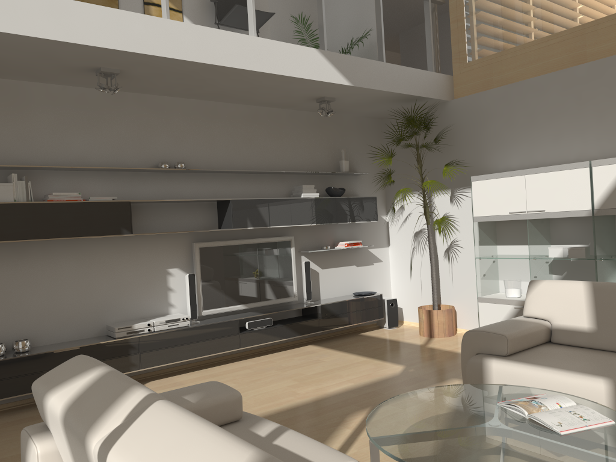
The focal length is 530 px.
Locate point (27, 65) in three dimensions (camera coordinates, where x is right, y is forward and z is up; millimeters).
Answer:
(-2164, 4114, 1273)

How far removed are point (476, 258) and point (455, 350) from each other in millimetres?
966

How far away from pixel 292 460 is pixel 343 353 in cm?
351

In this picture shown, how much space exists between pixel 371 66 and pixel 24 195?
3440 mm

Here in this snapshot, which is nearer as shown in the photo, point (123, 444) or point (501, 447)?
point (123, 444)

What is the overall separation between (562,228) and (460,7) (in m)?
2.80

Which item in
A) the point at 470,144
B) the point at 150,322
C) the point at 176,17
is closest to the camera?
the point at 150,322

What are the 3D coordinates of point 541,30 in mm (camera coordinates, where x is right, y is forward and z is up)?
(2353, 5384, 2025)

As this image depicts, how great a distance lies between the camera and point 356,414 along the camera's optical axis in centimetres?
373

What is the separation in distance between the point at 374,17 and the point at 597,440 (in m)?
6.18

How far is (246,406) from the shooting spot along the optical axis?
4.05 metres

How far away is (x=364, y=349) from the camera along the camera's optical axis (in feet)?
18.6

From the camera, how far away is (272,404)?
406 centimetres

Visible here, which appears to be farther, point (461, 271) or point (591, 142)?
point (461, 271)

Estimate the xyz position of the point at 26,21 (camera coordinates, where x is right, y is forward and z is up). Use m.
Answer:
(-1.86, 3.52, 1.38)

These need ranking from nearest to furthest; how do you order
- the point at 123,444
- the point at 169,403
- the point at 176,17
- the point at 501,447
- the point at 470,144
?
the point at 123,444, the point at 169,403, the point at 501,447, the point at 176,17, the point at 470,144

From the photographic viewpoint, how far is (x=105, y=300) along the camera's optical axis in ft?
15.9

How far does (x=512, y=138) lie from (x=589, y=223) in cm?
119

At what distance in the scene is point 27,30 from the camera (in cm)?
353

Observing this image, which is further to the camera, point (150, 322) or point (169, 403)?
point (150, 322)

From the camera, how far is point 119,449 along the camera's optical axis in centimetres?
138

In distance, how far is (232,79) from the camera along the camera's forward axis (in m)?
4.82

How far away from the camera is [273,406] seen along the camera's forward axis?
4011 millimetres
